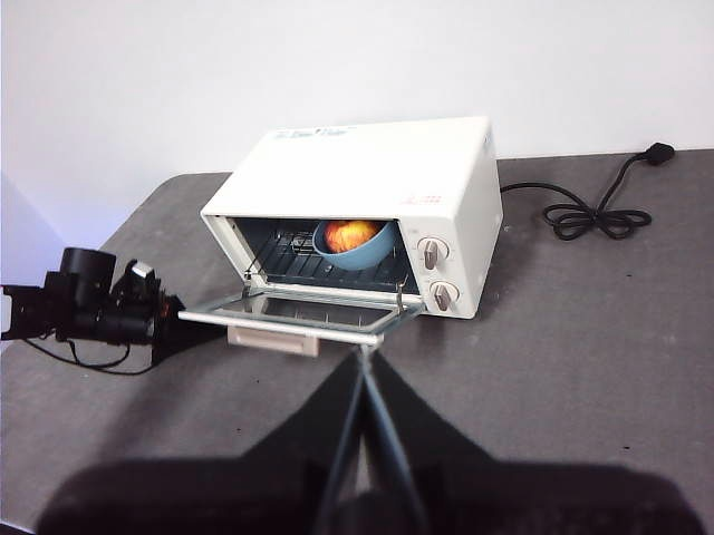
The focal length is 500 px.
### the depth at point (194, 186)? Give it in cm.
117.8 centimeters.

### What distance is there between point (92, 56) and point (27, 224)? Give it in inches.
25.1 inches.

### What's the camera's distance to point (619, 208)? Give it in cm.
76.5 centimeters.

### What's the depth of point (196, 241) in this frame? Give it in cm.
100.9 centimeters.

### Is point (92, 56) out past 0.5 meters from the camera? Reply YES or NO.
YES.

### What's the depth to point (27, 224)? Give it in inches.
55.8 inches.

